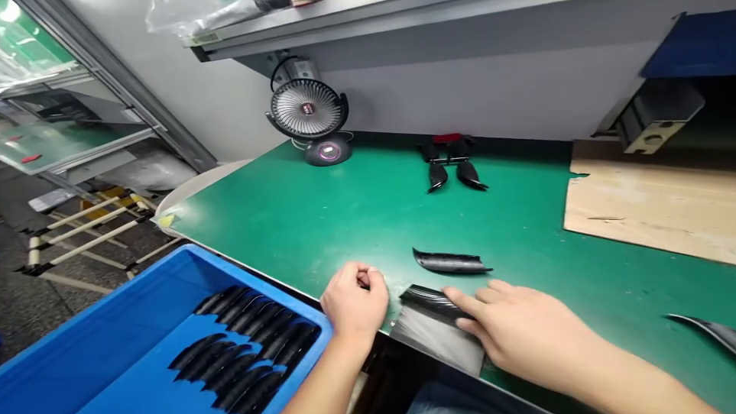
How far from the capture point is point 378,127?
0.769 metres

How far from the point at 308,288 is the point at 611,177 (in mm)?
607

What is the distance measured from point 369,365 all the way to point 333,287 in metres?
0.373

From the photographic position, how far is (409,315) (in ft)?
1.029

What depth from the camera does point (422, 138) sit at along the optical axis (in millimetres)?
704

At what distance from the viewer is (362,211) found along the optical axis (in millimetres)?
497

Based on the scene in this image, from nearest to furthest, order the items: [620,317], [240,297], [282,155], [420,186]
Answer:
[620,317], [420,186], [240,297], [282,155]

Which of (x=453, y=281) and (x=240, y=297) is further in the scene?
(x=240, y=297)

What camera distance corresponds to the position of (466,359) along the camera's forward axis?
275 mm

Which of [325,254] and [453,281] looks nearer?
[453,281]

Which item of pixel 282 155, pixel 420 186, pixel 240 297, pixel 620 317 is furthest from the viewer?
pixel 282 155

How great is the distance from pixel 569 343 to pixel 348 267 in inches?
9.16

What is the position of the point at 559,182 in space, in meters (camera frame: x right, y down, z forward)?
(0.367, -0.062, 0.473)

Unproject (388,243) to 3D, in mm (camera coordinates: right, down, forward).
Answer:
(34, 82, 415)

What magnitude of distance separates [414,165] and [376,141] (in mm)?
217

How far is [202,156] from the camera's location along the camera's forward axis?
165.6 cm

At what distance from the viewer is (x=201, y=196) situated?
674mm

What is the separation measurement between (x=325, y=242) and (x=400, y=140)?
0.480 m

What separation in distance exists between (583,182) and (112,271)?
9.189 feet

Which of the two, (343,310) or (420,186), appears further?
(420,186)

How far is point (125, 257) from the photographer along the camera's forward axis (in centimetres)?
185.5

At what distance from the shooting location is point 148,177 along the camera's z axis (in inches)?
75.92

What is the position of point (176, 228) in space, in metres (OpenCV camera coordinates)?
(-0.455, 0.066, 0.566)
